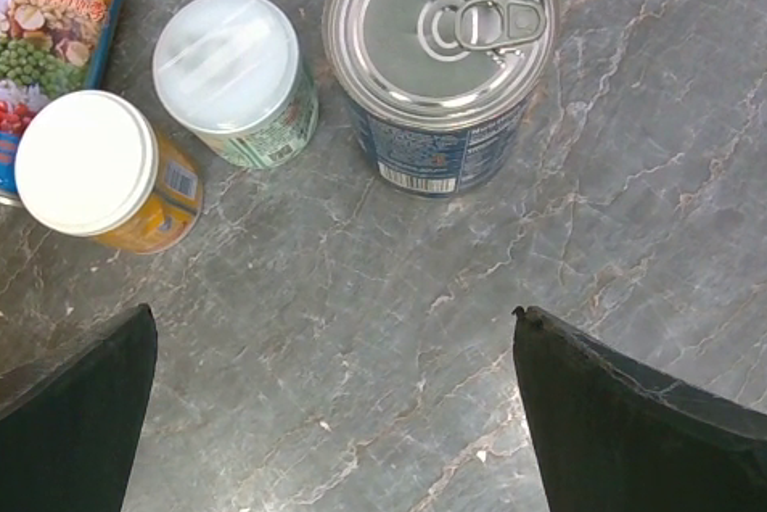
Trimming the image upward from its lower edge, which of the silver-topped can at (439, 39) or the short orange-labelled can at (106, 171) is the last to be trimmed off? the silver-topped can
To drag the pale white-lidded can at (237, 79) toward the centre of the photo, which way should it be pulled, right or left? right
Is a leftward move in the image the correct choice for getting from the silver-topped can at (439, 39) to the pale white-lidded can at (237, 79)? yes
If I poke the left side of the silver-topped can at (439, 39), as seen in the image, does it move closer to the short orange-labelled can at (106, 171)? no
